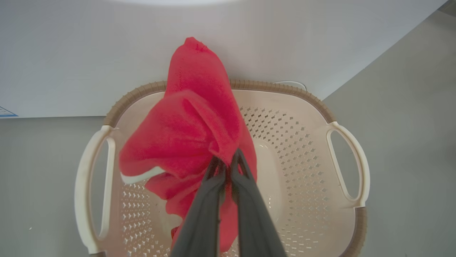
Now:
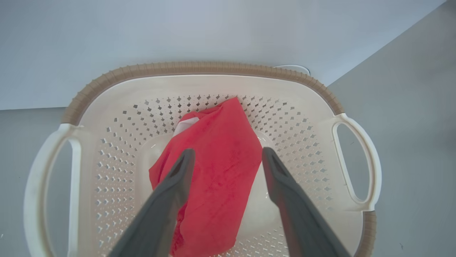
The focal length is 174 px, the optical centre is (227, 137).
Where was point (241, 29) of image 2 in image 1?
[247, 53]
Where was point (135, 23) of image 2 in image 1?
[165, 49]
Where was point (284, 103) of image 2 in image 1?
[284, 114]
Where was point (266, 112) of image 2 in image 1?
[268, 122]
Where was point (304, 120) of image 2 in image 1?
[302, 128]
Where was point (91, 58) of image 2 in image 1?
[126, 75]
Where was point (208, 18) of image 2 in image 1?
[221, 46]
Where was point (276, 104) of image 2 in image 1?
[276, 114]
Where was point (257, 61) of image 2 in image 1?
[260, 78]
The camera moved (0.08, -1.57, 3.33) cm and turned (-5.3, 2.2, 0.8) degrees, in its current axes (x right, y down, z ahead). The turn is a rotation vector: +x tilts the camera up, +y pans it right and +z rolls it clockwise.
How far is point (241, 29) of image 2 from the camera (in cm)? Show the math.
Same point in image 1: (247, 53)
Lens distortion: small
Corrected for the turn = (247, 53) rotated by (5.3, -2.2, -0.8) degrees = (240, 32)
Shift in y = 32 - 29 = 3 px, too small to triangulate
Depth: about 16.6 cm
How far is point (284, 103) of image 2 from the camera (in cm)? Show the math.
Same point in image 1: (284, 114)
Lens distortion: small
Corrected for the turn = (284, 114) rotated by (5.3, -2.2, -0.8) degrees = (277, 97)
Shift in x = 277 - 284 = -7 px, too small to triangulate
Depth: about 24.1 cm
